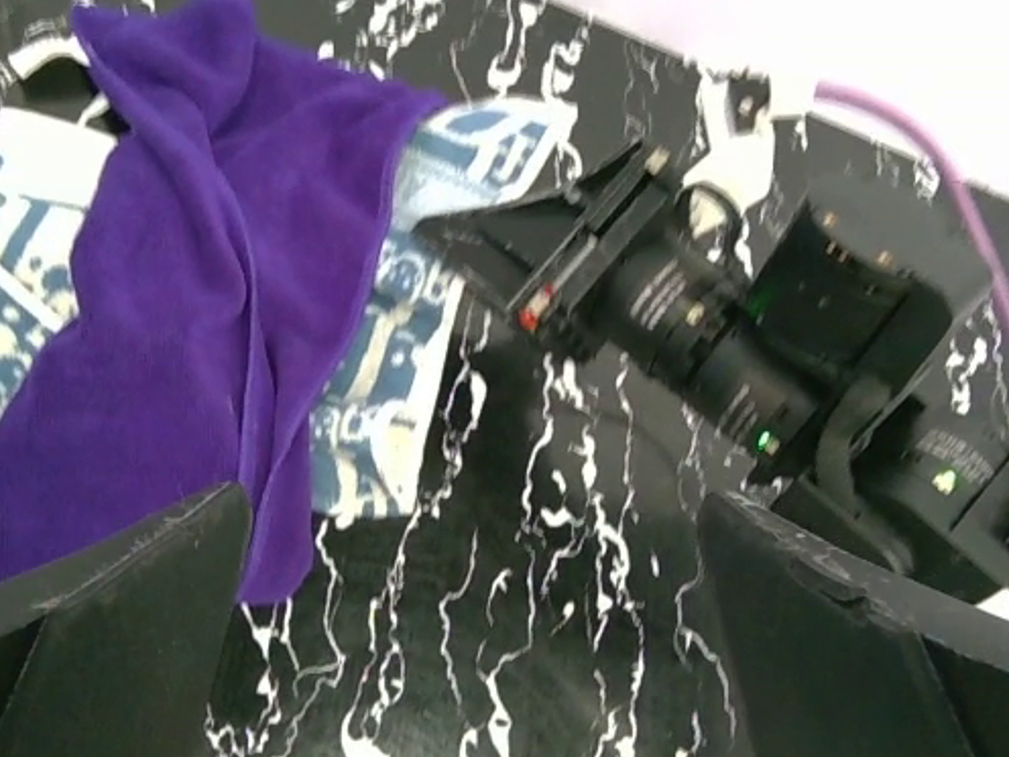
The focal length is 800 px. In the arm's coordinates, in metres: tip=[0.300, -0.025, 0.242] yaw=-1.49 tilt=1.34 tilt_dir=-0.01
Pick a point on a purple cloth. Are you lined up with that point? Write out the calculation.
Purple cloth: at (239, 220)
Where the gripper would land if lowered vertically: (289, 663)
Error right in the image ≈ -0.053 m
Error up in the image ≈ 0.178 m
Image right, in the arm's axes = (cos(yaw), sin(yaw)) = (cos(-1.49), sin(-1.49)) = (0.081, -0.997)
Image up, in the arm's axes = (-sin(yaw), cos(yaw)) = (0.997, 0.081)
Move = error right × image right + error up × image up = -0.053 × (0.081, -0.997) + 0.178 × (0.997, 0.081) = (0.173, 0.067) m
New position = tip + move = (0.300, -0.025) + (0.173, 0.067) = (0.473, 0.042) m
Length of the move = √(0.173² + 0.067²) = 0.186 m
Lined up (within 0.02 m)? 0.186 ≥ 0.02, so no
